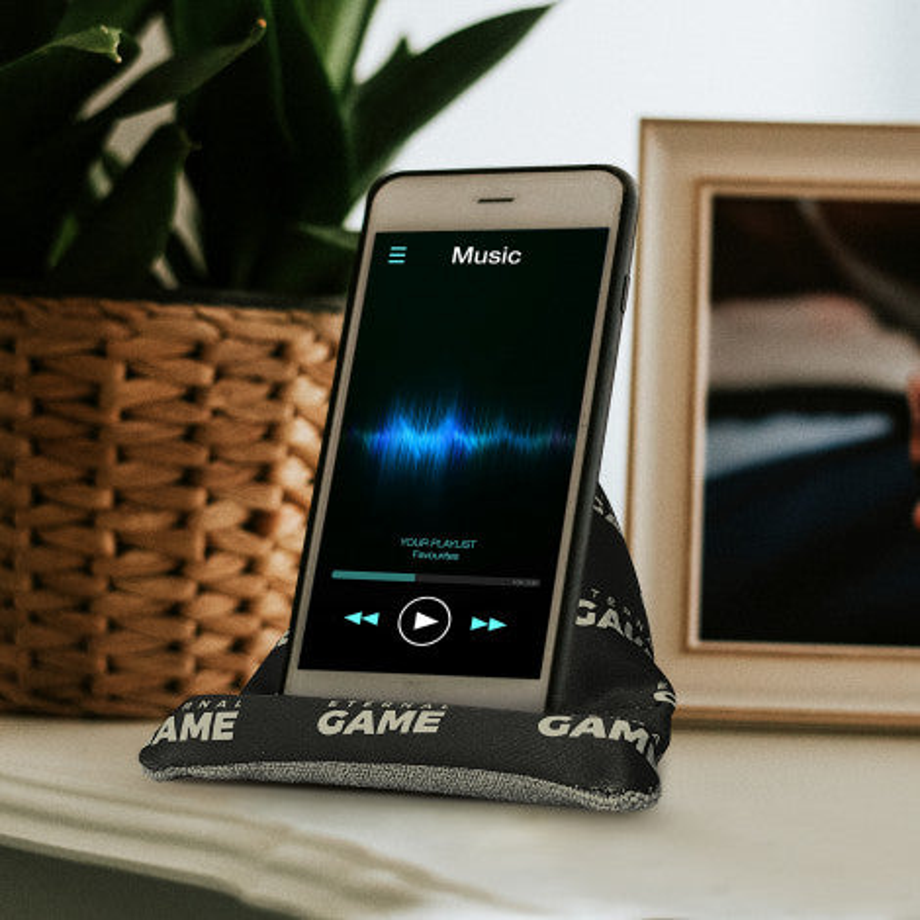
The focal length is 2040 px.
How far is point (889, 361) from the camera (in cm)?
62.2
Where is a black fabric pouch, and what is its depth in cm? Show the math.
Location: (459, 736)
Edge pixels: (141, 764), (670, 690)
Apparent span = sqrt((670 - 141)^2 + (764 - 690)^2) = 534 px
True span ≈ 12.7 cm
Depth = focal length * true span / apparent span = 2040 * 12.7 / 534 = 48.5 cm
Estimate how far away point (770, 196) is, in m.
0.63
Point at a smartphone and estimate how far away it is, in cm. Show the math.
Location: (464, 437)
Edge pixels: (406, 699), (523, 171)
Apparent span = sqrt((523 - 406)^2 + (699 - 171)^2) = 541 px
True span ≈ 14.4 cm
Depth = focal length * true span / apparent span = 2040 * 14.4 / 541 = 54.3 cm
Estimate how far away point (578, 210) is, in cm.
55.4
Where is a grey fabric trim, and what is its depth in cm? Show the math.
Location: (417, 782)
Edge pixels: (143, 770), (656, 797)
Apparent span = sqrt((656 - 143)^2 + (797 - 770)^2) = 514 px
True span ≈ 12.0 cm
Depth = focal length * true span / apparent span = 2040 * 12.0 / 514 = 47.6 cm
